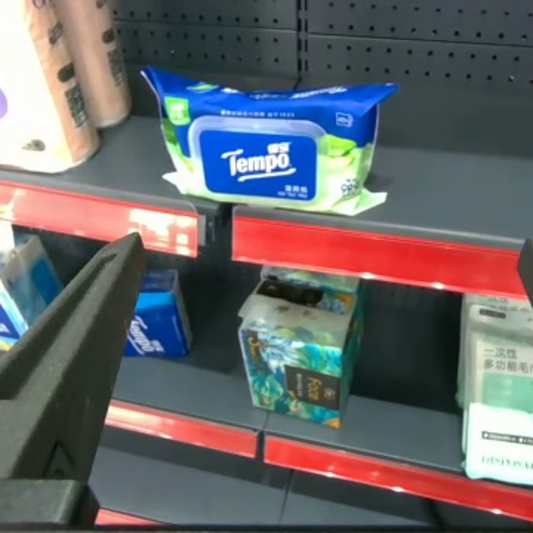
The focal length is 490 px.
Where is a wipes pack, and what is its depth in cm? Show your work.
Pixel: (271, 148)
Opposite edges: (164, 134), (371, 149)
Apparent size = √((371 - 164)² + (149 - 134)²) = 208 px
True size ≈ 17.0 cm
Depth = focal length × true size / apparent size = 490 × 17.0 / 208 = 40.0 cm
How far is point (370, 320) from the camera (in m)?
0.85
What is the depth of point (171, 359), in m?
0.81
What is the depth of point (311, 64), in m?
0.63
